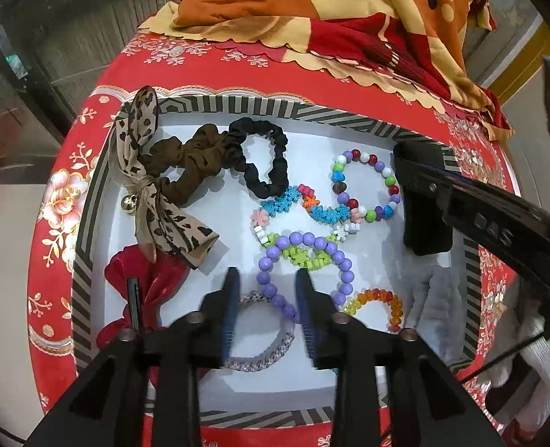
**Question:** Depth to the spot at pixel x=382, y=95, please. Answer in metres. Number only.
**Answer:** 0.244

**Question:** farther from camera: the spot at pixel x=196, y=49 than the spot at pixel x=444, y=105?
**Answer:** No.

**Question:** Need depth of the spot at pixel x=313, y=170 from the camera. Answer in metres. Number only.
**Answer:** 0.186

**Question:** The spot at pixel x=250, y=49 is less than 0.17 m from camera, true?
**Answer:** No.

**Question:** Based on this photo, what's the distance between the spot at pixel x=250, y=49 and the spot at pixel x=108, y=114 (metres)? Number only.
**Answer:** 0.186

**Question:** Camera distance of the spot at pixel x=108, y=114 (metres)? Number only.
**Answer:** 0.173

